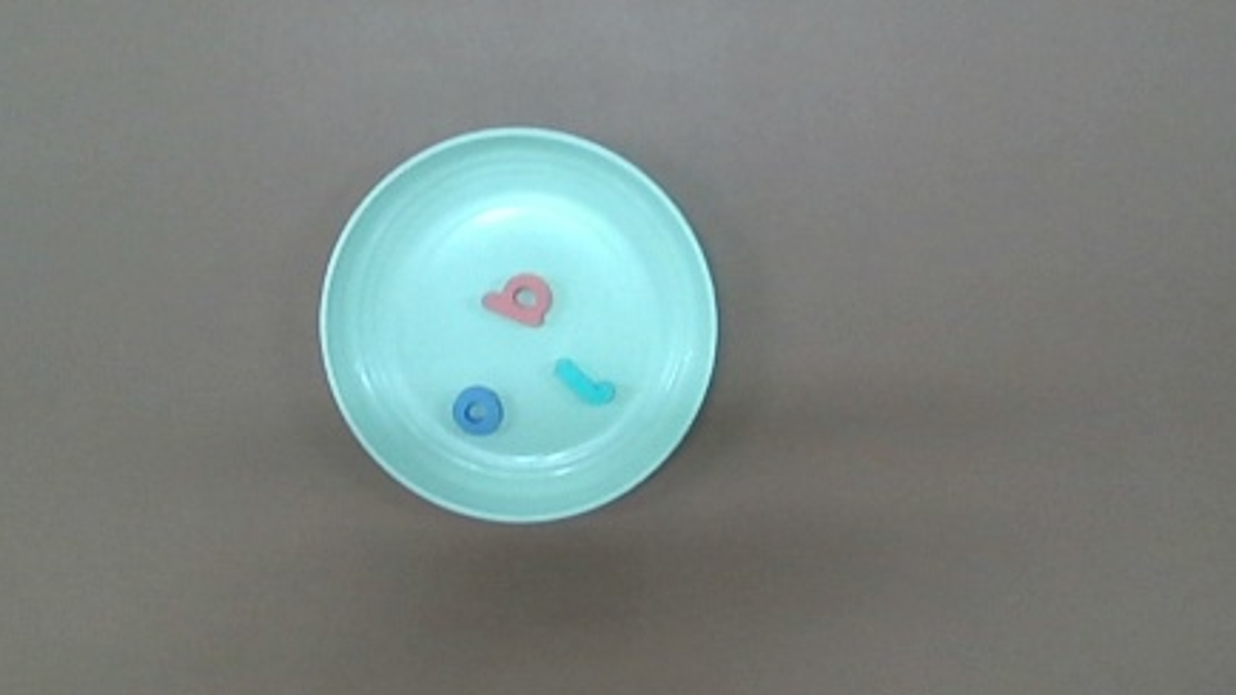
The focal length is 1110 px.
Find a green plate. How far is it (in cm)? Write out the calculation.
Pixel: (525, 405)
Opposite edges: (320, 324), (716, 324)
Size in pixels = 716 - 320 = 396 px
True size ≈ 19.7 cm
Distance from the camera = focal length * true size / size in pixels = 1110 * 19.7 / 396 = 55.2 cm
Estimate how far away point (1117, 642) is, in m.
0.596
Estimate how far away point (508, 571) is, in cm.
59.0
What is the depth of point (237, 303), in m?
0.574
